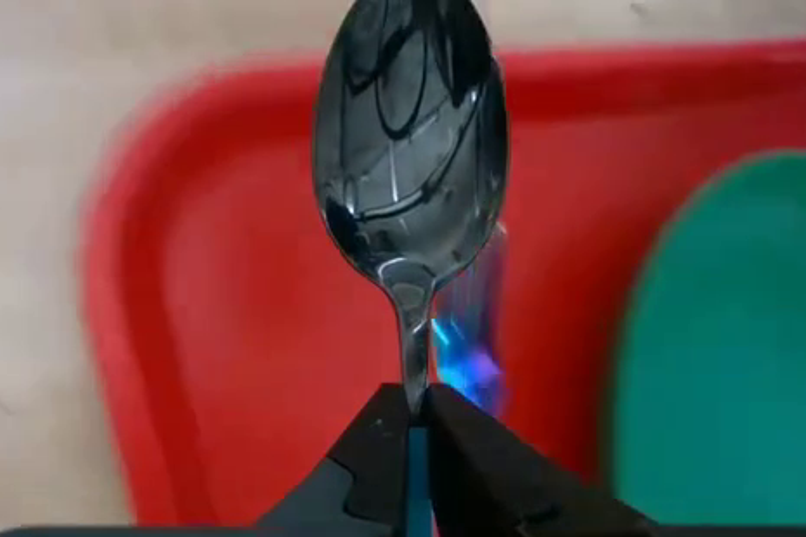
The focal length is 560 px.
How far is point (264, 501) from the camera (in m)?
0.177
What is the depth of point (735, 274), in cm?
24.5
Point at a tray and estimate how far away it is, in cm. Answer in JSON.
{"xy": [243, 331], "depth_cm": 18.0}
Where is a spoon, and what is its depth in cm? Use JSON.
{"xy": [409, 149], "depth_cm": 10.7}
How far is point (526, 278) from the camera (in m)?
0.221
